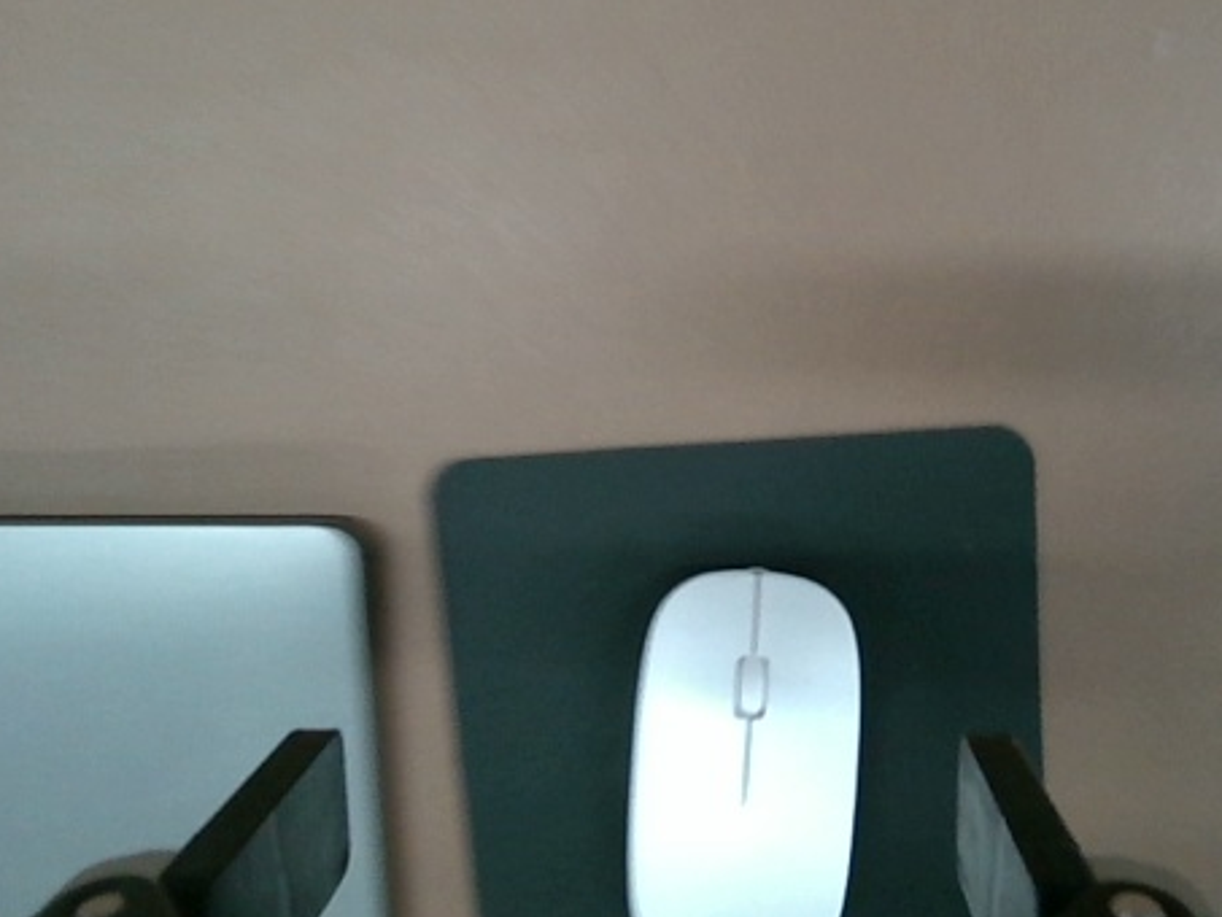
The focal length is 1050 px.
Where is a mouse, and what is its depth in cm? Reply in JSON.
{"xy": [743, 794], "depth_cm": 26.8}
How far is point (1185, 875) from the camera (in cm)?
29.2
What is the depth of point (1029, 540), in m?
0.28
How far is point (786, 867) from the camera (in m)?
0.27
